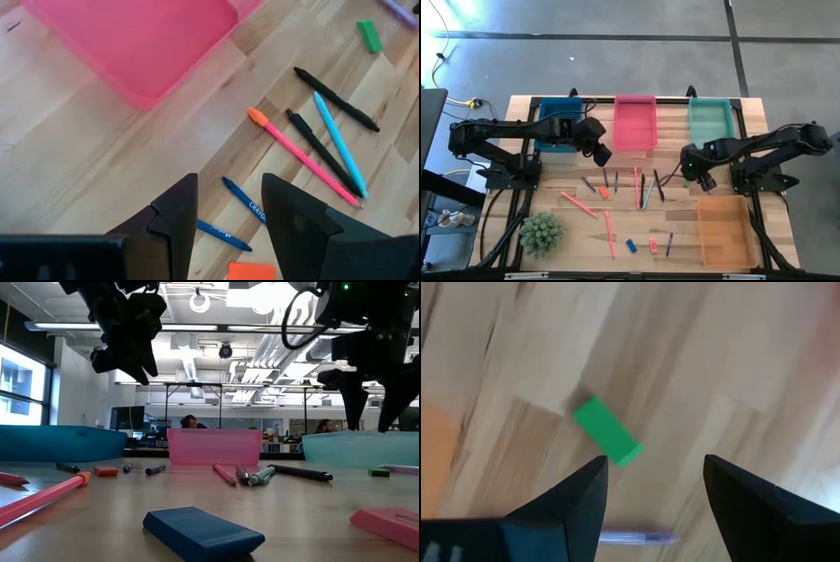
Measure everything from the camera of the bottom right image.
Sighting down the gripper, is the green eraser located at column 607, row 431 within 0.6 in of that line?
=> no
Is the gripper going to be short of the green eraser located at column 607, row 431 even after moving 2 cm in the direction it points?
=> yes
